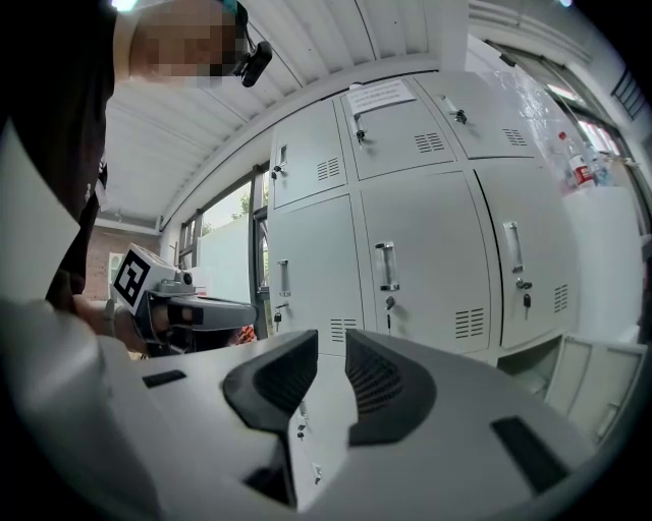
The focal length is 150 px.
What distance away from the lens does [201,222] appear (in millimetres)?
2459

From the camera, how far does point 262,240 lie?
1583 mm

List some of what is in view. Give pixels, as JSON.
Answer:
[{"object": "open door", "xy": [577, 381]}]

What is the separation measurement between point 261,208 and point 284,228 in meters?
1.335

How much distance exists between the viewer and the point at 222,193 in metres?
2.106

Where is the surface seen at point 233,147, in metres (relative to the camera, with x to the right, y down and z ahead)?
(-1.134, -1.316, 1.431)

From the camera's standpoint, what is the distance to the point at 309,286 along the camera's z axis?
0.410m

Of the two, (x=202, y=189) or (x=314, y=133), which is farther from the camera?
(x=202, y=189)

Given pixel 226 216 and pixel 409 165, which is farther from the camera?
pixel 226 216

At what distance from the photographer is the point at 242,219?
1.798 metres

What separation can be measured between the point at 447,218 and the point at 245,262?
6.235ft

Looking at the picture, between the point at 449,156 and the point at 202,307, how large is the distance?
55.0 cm

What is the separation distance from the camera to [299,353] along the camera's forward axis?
0.077m

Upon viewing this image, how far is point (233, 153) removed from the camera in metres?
1.519

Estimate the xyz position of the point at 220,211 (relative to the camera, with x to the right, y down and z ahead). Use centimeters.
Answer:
(-176.3, -75.1, 215.2)

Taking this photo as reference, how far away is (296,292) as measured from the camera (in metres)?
0.425

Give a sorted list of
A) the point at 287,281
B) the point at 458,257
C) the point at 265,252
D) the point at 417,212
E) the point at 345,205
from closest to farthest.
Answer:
the point at 458,257 < the point at 417,212 < the point at 345,205 < the point at 287,281 < the point at 265,252

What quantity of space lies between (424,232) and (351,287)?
0.207 metres
